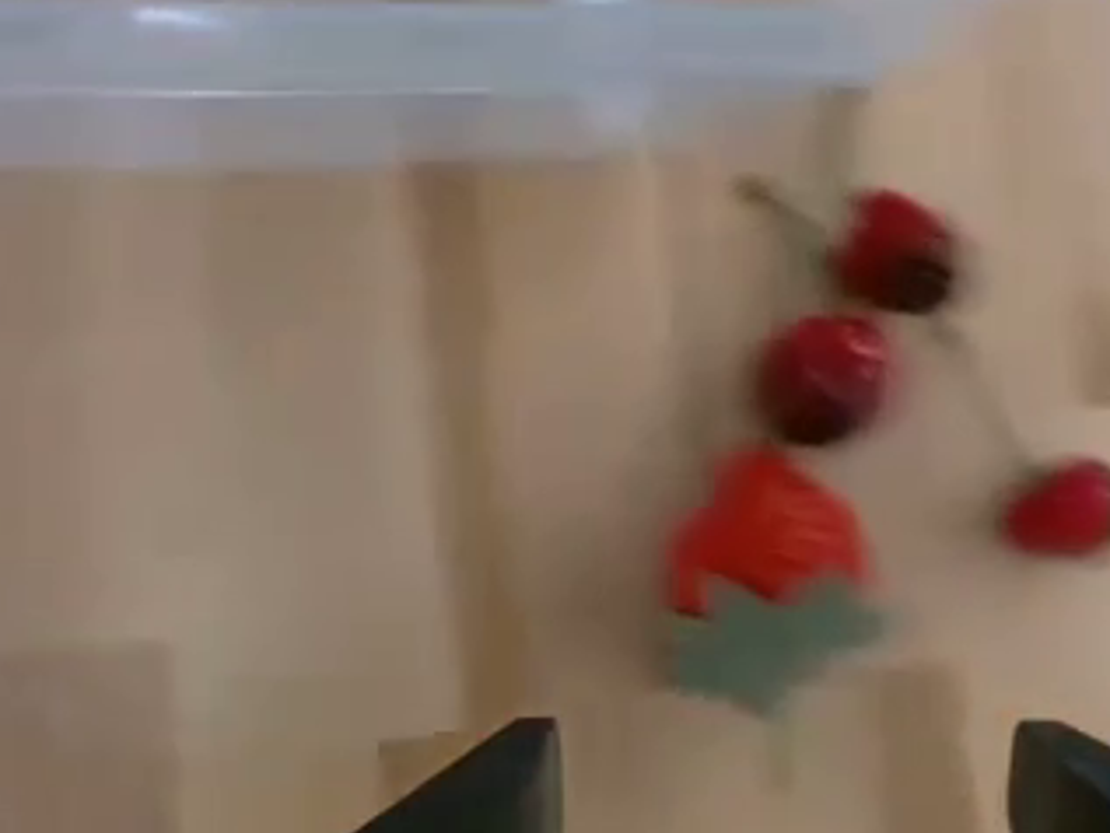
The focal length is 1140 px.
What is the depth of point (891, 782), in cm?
21.4
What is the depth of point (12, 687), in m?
0.174
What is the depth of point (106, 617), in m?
0.179
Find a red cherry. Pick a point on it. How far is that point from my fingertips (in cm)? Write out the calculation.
Where the fingertips would meet: at (817, 775), depth: about 10.9 cm
Red cherry: at (828, 362), depth: about 19.3 cm
Ahead = object depth - fingertip depth = 19.3 - 10.9 = 8.4 cm
Right of the fingertips: about 1.0 cm
Down from the fingertips: about -5.6 cm
Distance = sqrt(ahead^2 + right^2 + down^2) = sqrt(8.4^2 + 1.0^2 + (-5.6)^2) = 10.1 cm
